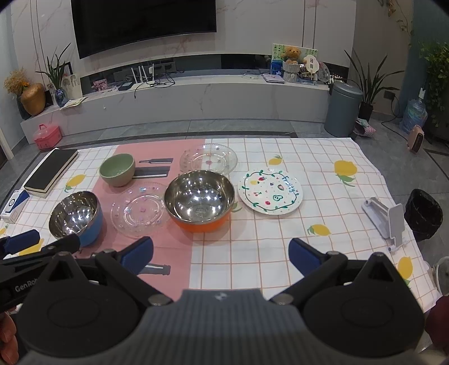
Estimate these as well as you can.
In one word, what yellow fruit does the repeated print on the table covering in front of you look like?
Lemon

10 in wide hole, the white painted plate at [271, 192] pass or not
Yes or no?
Yes

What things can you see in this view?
I can see bowls, plates and a green cup on a table, with potted plants, a dark screen and a grey bin behind.

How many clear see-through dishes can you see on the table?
Two clear dishes.

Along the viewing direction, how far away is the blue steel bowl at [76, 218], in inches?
15 in

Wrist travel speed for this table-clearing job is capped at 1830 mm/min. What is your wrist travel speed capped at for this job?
My wrist travel speed is capped at 1830 mm/min.

